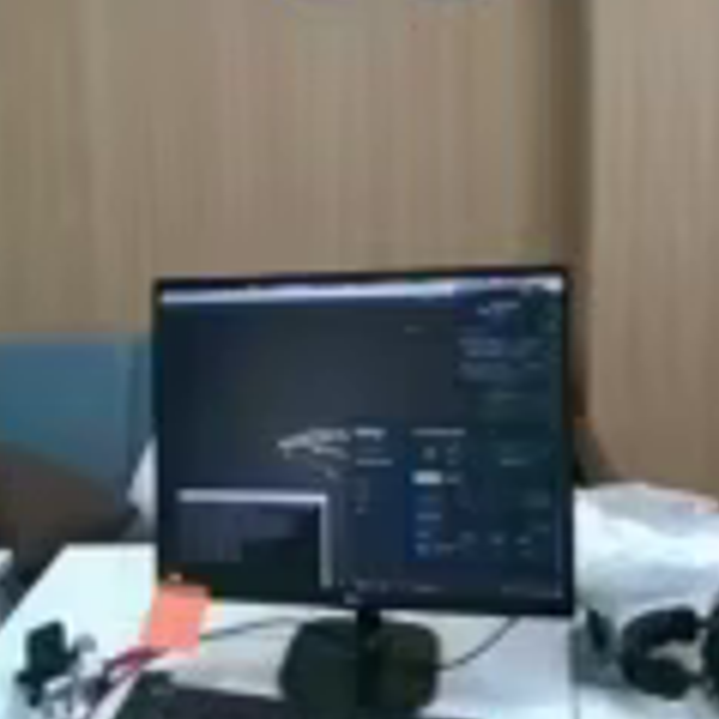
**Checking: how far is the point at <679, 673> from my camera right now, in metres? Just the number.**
1.01

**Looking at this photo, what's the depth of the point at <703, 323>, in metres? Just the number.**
2.53

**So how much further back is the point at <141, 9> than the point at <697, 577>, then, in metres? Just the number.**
1.51

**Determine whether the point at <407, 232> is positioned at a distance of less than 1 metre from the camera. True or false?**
False.

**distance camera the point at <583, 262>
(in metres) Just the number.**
2.58

